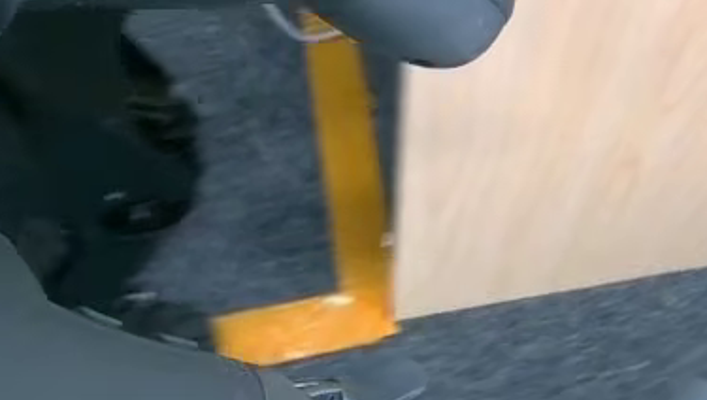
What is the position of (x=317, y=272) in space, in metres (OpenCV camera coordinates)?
(-0.033, 0.077, 0.878)

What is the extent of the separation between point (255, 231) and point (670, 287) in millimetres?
456

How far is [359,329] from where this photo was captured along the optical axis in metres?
0.850

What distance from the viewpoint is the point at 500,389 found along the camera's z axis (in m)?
0.815

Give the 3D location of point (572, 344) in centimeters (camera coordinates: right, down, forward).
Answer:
(23.1, 15.3, 83.0)

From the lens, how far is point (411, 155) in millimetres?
552

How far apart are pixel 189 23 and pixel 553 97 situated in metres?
0.628

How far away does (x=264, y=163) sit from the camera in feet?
3.084

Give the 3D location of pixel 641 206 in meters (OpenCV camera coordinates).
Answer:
(0.255, 0.006, 0.686)

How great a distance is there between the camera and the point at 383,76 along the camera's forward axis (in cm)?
99.0

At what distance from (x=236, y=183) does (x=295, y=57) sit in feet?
0.594

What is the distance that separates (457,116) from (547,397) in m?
0.410

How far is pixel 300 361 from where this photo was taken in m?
0.836

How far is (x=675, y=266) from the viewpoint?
84.9 cm

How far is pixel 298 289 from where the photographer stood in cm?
87.1

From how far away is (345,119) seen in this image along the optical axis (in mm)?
964
